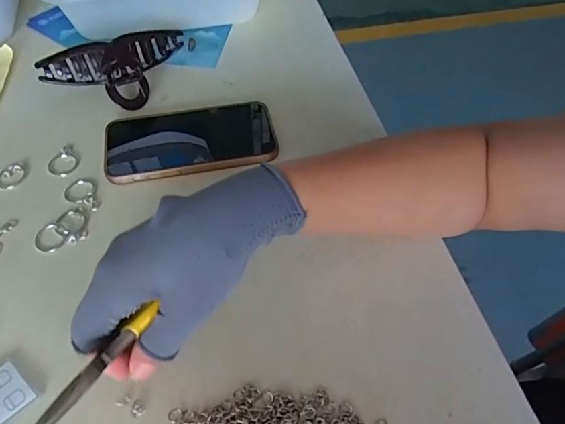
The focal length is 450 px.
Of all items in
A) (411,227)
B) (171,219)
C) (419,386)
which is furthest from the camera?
(411,227)

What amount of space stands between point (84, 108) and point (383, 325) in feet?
1.123

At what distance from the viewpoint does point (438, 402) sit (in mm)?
275

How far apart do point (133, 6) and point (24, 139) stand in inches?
7.39

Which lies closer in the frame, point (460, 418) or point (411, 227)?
point (460, 418)

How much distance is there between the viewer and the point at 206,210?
0.247m

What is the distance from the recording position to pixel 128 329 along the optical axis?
0.246 meters

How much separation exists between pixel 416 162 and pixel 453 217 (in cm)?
5.9

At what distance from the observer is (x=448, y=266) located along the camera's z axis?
322 millimetres

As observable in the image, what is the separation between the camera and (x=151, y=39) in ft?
1.537

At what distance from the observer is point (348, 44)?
2.062 m

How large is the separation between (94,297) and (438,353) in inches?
8.38

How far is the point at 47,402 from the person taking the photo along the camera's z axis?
275 millimetres

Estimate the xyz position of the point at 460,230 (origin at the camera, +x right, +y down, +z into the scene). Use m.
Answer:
(0.134, 0.014, 0.335)

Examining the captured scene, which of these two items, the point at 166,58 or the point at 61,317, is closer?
the point at 61,317

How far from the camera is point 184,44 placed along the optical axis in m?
0.503

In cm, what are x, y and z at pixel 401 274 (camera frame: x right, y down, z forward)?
(8.5, 4.5, 32.0)

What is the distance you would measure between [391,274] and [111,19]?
413 millimetres

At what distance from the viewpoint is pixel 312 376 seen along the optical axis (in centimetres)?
27.9

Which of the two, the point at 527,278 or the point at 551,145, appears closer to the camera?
the point at 551,145

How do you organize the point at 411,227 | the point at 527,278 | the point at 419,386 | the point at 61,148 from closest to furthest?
the point at 419,386 < the point at 411,227 < the point at 61,148 < the point at 527,278

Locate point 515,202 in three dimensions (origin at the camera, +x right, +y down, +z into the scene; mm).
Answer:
(162, -6, 311)
